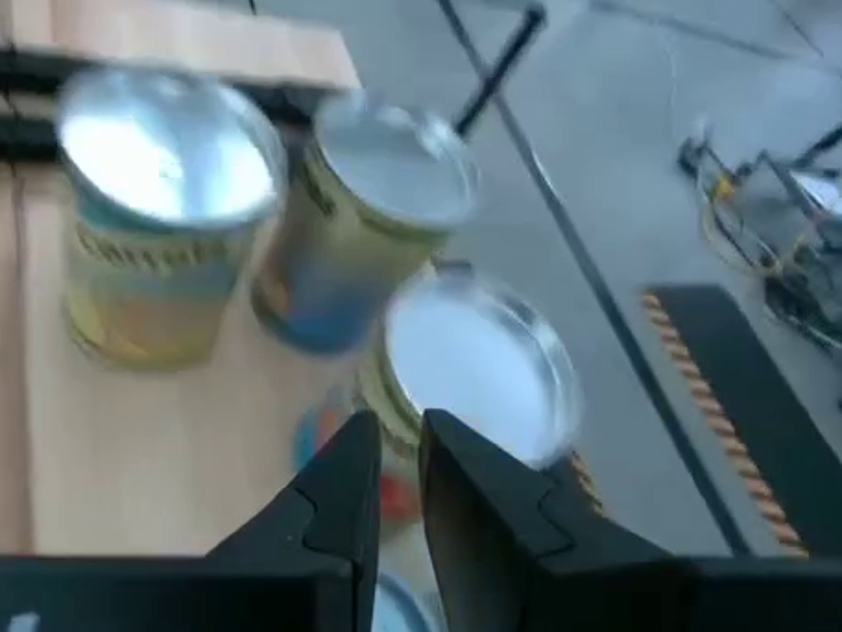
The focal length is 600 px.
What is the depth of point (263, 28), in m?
0.47
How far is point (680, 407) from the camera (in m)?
1.61
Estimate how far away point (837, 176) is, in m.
2.36
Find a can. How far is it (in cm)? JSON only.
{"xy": [174, 159], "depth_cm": 18.1}
